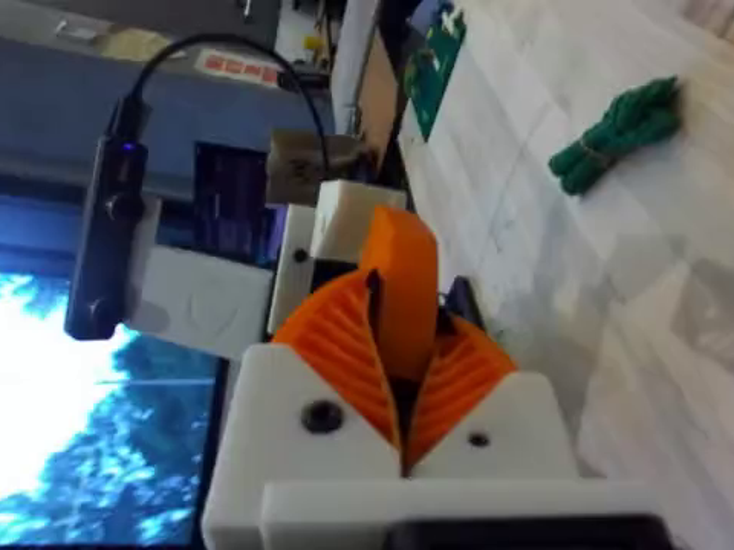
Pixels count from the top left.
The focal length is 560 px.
point column 664, row 350 camera distance - 28cm
camera range to point column 191, row 136 - 315cm
more remote of point column 433, row 158 and point column 303, row 103 - point column 303, row 103
point column 106, row 381 camera range - 321cm
depth reading for point column 190, row 89 - 307cm
